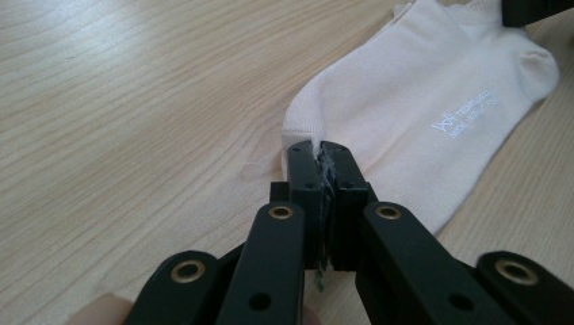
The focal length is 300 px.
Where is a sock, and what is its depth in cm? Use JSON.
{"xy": [423, 99], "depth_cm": 13.5}
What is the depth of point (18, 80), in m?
0.120
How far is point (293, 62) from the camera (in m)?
0.150
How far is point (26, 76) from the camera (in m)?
0.121
